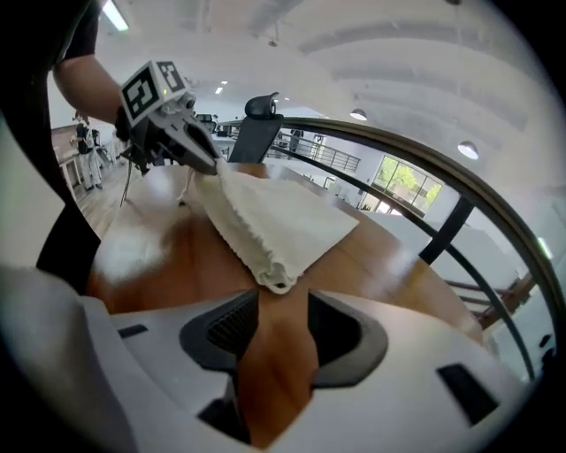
the spot at pixel column 297, row 187 → the bag at column 274, row 275 length: 314 mm.
the bag at column 274, row 275 observed depth: 142 mm.
the spot at pixel column 209, row 244 depth (from camera): 172 mm.
the spot at pixel column 170, row 271 distance from viewpoint: 125 mm.
distance camera to the spot at pixel column 261, row 111: 708 mm.
the spot at pixel column 170, row 271 distance from the spot at pixel column 221, row 218: 96 mm.
